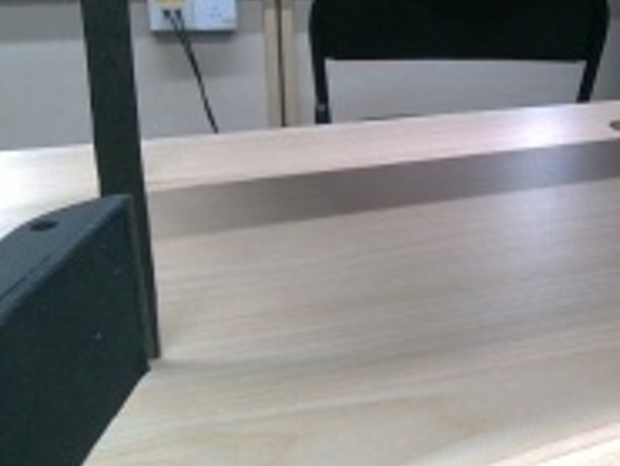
Operator: Which is farther out, the point at (574,169) or the point at (313,38)?
Robot: The point at (313,38).
Operator: Who's closer to the camera, the point at (591,196) or the black chair seen at (457,21)?
Robot: The point at (591,196).
Operator: How long would a straight line from the black chair seen at (457,21) to the point at (574,169) be? A rough figure will do.
Robot: 641 millimetres.
Operator: Please tell me the depth of the point at (266,68) as seen from the camera. A rough figure will do.
Robot: 1604 millimetres.
Operator: The point at (618,370) — depth? A rough figure will do.
Robot: 228 millimetres.
Operator: Need depth of the point at (242,464) from the camera. A rough figure will do.
Robot: 204 millimetres.
